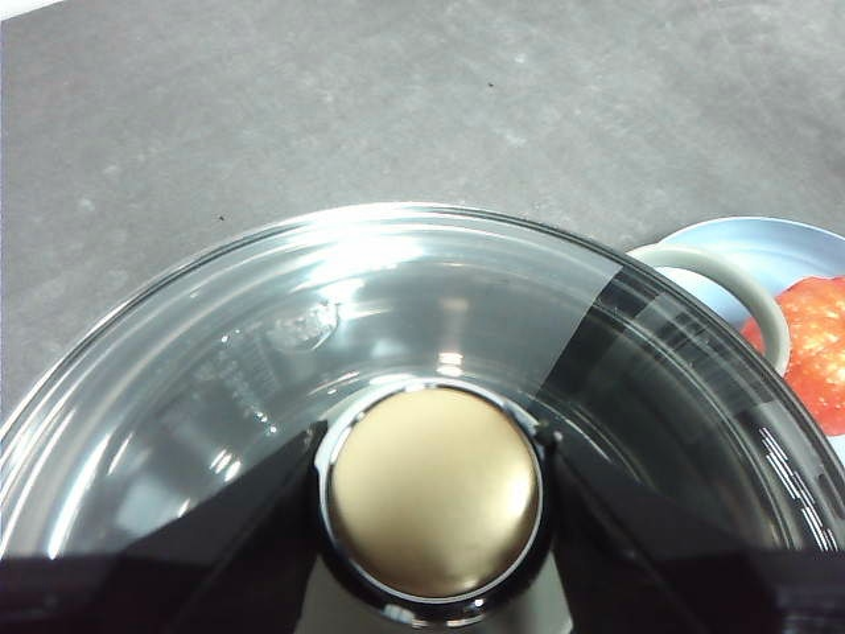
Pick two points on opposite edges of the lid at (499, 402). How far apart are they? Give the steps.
Real size ≈ 23.3 cm
Endpoints: (25, 402), (796, 402)
Apparent size = 796 − 25 = 771 px
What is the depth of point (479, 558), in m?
0.104
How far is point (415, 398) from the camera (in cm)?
11.8
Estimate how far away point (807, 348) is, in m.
0.290
